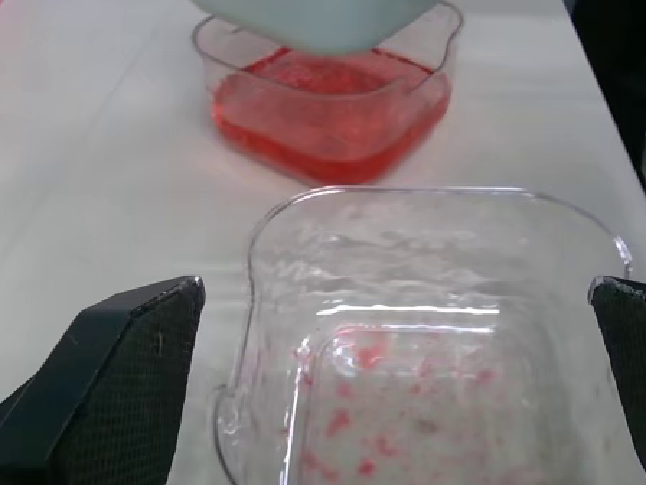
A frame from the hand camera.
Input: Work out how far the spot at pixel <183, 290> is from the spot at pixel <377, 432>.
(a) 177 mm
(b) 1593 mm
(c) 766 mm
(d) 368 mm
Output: (a) 177 mm
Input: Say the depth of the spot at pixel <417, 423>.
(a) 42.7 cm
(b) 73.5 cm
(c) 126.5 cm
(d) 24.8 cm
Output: (d) 24.8 cm
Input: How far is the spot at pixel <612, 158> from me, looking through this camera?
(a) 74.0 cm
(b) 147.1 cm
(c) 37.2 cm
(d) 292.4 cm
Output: (c) 37.2 cm
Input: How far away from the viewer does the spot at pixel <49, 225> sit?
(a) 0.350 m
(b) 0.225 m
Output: (a) 0.350 m
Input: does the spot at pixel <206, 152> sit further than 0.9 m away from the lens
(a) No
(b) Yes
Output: (a) No
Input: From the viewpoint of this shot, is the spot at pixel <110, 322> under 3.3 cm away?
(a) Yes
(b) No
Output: (b) No
